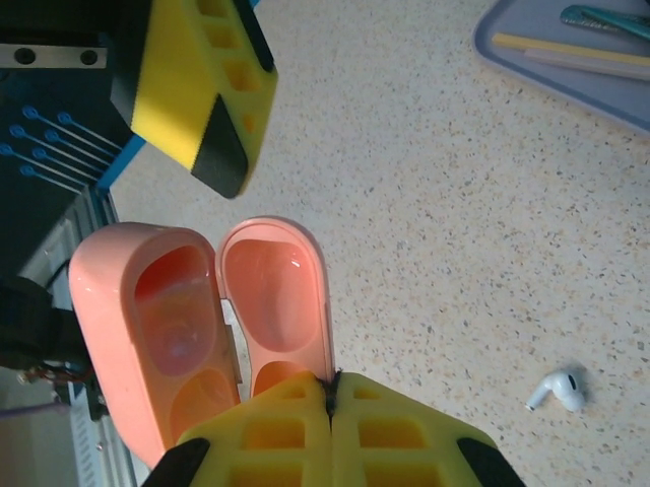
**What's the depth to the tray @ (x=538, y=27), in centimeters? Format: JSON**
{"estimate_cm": 31.5}

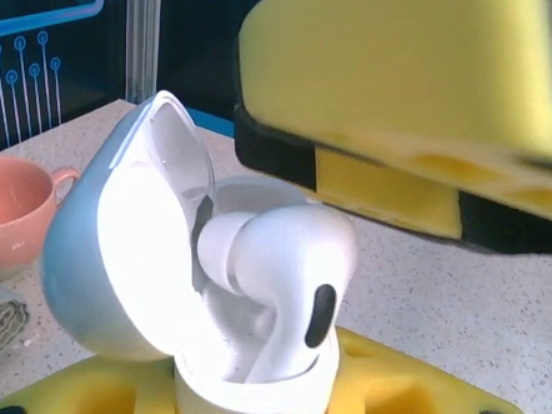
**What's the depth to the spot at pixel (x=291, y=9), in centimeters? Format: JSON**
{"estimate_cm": 5.9}

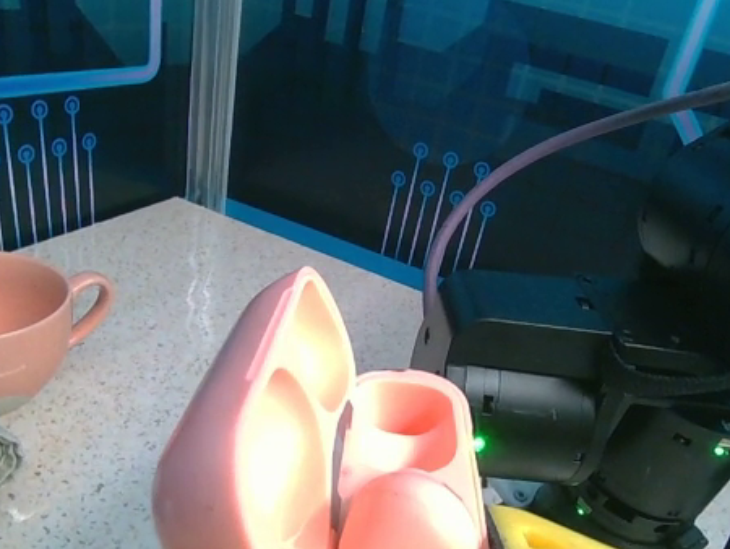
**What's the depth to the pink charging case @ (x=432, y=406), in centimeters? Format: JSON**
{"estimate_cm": 10.2}

